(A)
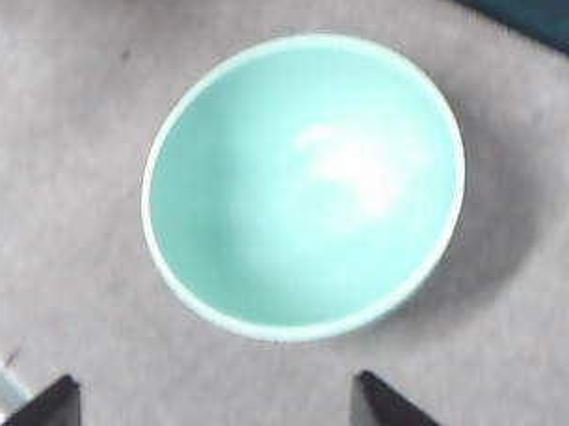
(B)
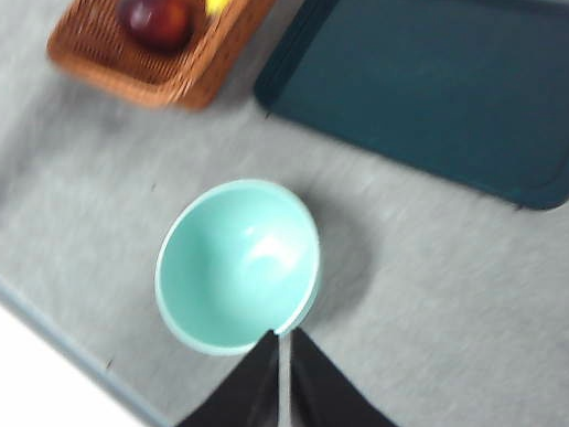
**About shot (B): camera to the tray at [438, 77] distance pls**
387 millimeters

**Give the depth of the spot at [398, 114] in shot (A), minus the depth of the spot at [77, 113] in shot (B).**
-198 millimeters

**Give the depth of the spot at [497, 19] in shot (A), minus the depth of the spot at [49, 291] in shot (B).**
-81 millimeters

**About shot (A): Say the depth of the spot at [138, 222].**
381 millimeters

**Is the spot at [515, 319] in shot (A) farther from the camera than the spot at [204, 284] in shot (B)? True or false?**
False

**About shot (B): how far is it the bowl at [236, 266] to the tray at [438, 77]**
214 millimeters

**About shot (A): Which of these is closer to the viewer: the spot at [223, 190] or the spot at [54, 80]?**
The spot at [223, 190]

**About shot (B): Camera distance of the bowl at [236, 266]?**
389 millimeters

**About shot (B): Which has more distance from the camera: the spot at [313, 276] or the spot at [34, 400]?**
The spot at [34, 400]

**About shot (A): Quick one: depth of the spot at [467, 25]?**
377 millimeters

